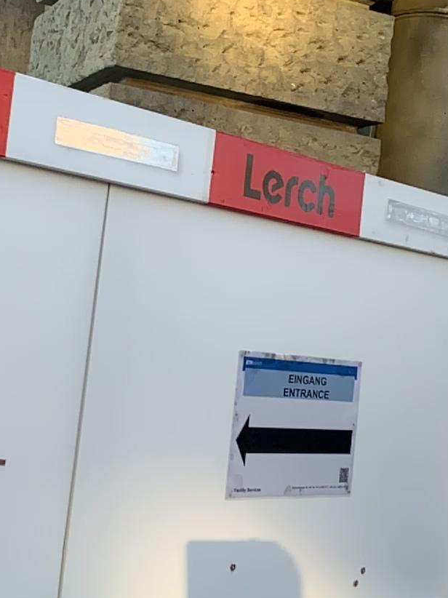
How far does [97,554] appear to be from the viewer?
2159 mm

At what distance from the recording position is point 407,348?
2846 mm

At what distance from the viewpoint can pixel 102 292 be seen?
2107 mm

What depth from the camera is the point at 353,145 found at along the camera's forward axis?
15.1 feet

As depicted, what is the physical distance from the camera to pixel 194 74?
4.25m

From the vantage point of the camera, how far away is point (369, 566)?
2.79m

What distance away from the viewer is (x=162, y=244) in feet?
7.24

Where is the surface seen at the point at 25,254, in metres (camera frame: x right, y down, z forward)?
(-0.34, -0.07, 1.98)

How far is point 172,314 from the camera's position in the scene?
225cm

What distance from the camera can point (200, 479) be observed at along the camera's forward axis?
2.34 m
